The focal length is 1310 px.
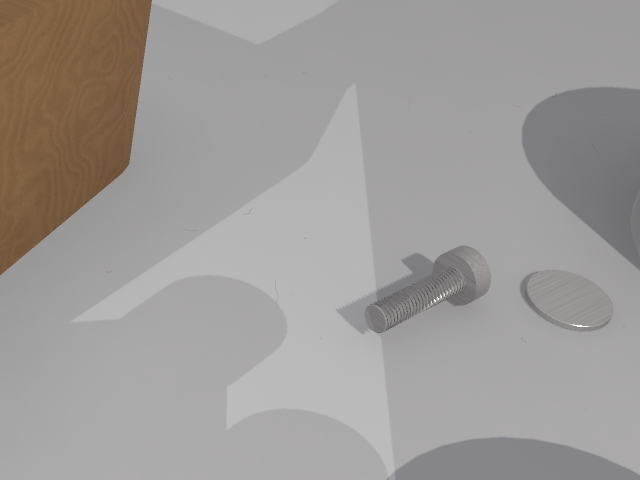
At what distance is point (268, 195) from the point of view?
0.385m

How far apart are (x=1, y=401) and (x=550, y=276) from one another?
0.162 m

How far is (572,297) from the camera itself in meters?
0.371

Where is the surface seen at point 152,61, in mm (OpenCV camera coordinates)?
(-56, -59, 436)

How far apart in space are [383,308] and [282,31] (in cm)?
16.9

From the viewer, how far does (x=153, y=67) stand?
17.03 inches

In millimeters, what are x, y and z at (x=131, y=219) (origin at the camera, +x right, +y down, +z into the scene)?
(-52, -6, 362)

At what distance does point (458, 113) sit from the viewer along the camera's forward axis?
17.68 inches

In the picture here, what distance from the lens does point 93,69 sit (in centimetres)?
33.5

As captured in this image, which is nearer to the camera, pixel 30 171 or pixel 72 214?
pixel 30 171

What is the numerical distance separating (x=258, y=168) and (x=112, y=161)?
0.048 metres

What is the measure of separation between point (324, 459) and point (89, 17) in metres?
0.121

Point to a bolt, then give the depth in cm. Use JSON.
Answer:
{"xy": [447, 283], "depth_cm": 35.0}

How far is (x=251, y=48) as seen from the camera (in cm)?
45.7

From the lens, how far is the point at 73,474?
0.283m

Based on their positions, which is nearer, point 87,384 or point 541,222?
point 87,384

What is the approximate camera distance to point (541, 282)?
1.227ft
